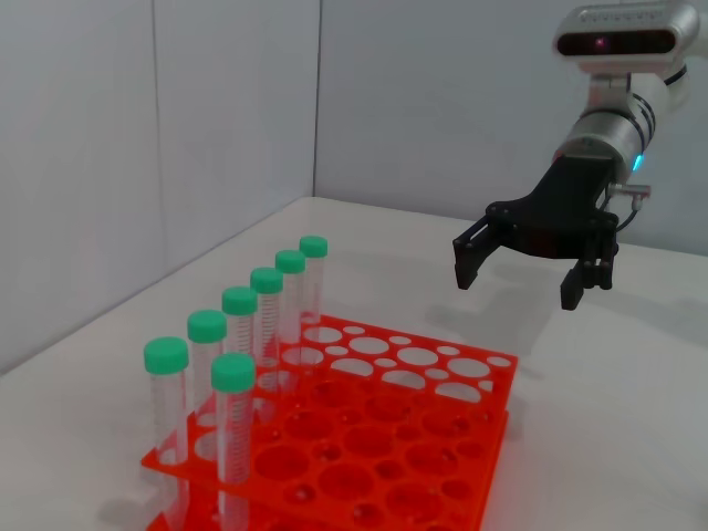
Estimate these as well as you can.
nearer of the spot at (541, 49) and the spot at (333, 481) = The spot at (333, 481)
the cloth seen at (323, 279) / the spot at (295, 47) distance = Cloth not found
estimated depth of the spot at (135, 355) = 543 millimetres
can see the rack = Yes
